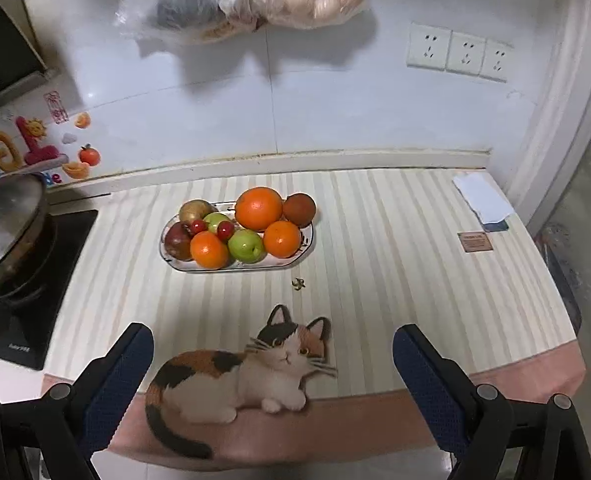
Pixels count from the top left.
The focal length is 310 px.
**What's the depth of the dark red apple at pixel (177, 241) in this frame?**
I'd say 47.7 centimeters.

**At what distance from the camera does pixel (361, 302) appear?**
The camera is 47.0 centimeters from pixel (361, 302).

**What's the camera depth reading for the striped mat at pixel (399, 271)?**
50.4 centimeters or so.

